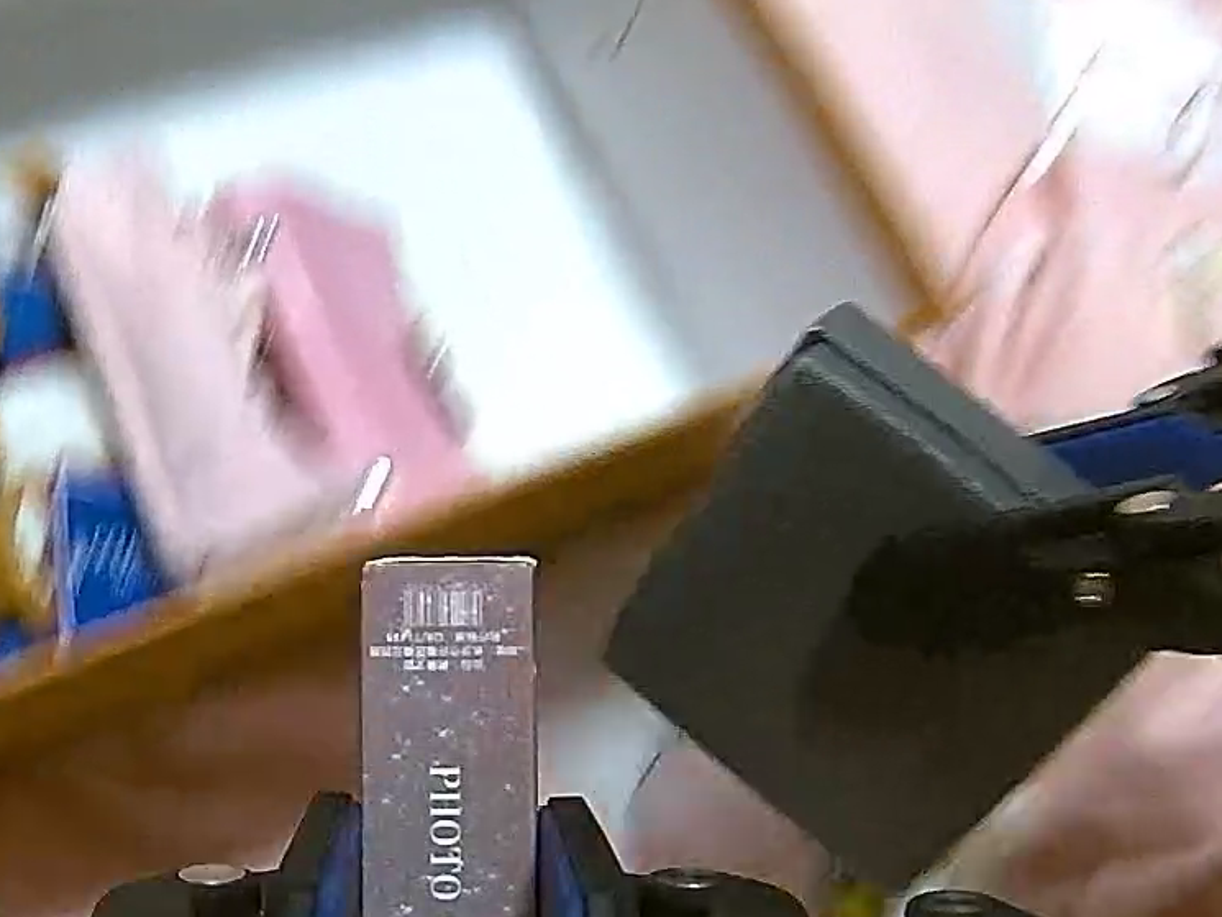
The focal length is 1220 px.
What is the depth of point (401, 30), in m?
0.393
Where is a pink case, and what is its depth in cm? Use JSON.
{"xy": [164, 323], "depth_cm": 24.9}
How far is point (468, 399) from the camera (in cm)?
35.1
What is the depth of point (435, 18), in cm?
39.9
